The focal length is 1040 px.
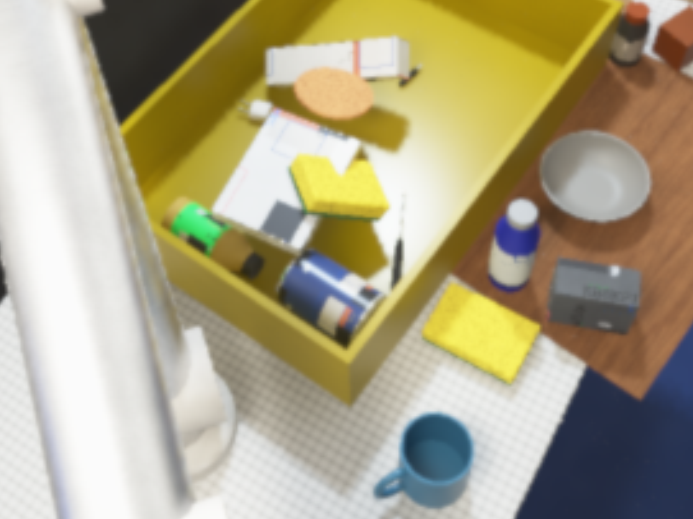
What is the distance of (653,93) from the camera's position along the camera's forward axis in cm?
138.7

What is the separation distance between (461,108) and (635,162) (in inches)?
9.07

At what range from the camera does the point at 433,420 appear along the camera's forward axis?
1.11 metres

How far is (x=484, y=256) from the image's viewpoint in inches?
50.10

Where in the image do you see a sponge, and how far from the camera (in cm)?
(482, 333), 119.8 cm

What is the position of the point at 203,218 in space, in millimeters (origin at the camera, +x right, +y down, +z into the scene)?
(-172, -50, 1242)

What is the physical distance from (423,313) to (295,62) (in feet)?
1.22

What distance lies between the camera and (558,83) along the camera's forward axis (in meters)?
1.25

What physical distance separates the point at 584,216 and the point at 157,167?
541 millimetres

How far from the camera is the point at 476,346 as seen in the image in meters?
1.19

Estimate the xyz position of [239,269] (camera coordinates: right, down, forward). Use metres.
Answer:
(-0.128, 0.011, 1.235)

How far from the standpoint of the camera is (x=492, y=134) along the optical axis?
1.36 metres

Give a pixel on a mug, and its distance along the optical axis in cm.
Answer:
[433,458], 115.1 cm

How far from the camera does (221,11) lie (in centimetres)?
155.7

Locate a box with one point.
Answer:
(341,57)

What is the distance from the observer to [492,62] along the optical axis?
4.641ft
